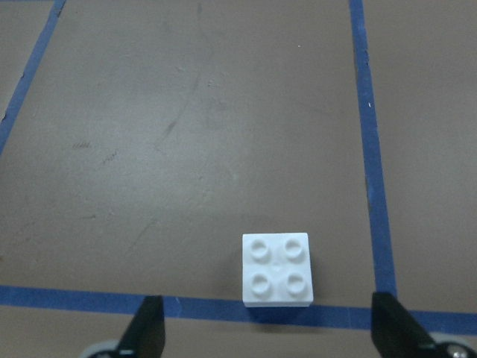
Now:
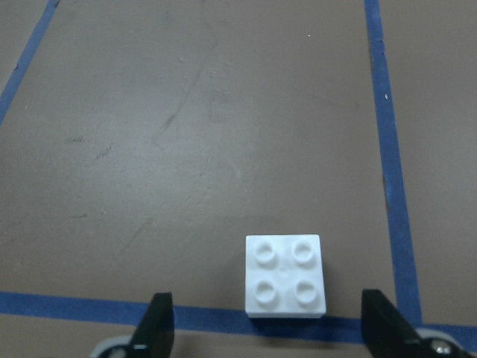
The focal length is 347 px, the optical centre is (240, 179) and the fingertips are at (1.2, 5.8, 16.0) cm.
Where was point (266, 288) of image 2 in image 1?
[260, 281]
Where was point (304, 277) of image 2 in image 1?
[294, 270]
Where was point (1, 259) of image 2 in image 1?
[17, 257]
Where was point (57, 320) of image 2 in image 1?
[72, 312]
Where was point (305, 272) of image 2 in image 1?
[295, 266]
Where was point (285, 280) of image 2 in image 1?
[277, 273]
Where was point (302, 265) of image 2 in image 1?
[292, 260]
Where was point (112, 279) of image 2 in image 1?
[121, 274]
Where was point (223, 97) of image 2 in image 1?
[220, 105]
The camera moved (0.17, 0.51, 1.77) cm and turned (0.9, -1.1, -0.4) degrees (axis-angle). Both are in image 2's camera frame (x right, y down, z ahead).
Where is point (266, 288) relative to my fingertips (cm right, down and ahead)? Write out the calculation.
Same point in image 1: (260, 281)
Lens distortion: small
Without the rotation = (260, 281) rotated by (-0.9, 1.1, 0.4) degrees = (266, 287)
Shift in y = 287 - 288 = -1 px, too small to triangulate
Depth ≈ 14.0 cm
Right of the camera = (x - centre x) · depth / focal length = (266 - 240) · 14.0 / 347 = 1.0 cm
Down from the camera = (y - centre y) · depth / focal length = (288 - 179) · 14.0 / 347 = 4.4 cm
From the fingertips = (right, down, depth) - fingertips = (1.0, 4.4, 14.0) - (1.2, 5.8, 16.0) = (-0.2, -1.4, -2.0) cm
Between the fingers? maybe
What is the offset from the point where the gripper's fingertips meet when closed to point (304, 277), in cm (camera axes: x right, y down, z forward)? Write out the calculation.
Same point in image 1: (294, 270)
Lens distortion: small
Without the rotation = (294, 270) rotated by (-0.9, 1.1, 0.4) degrees = (300, 277)
Shift in x = 300 - 304 = -4 px, too small to triangulate
Depth ≈ 14.1 cm
Right of the camera = (x - centre x) · depth / focal length = (304 - 240) · 14.1 / 347 = 2.6 cm
Down from the camera = (y - centre y) · depth / focal length = (277 - 179) · 14.1 / 347 = 4.0 cm
From the fingertips = (right, down, depth) - fingertips = (2.6, 4.0, 14.1) - (1.2, 5.8, 16.0) = (1.4, -1.8, -1.9) cm
Between the fingers? no
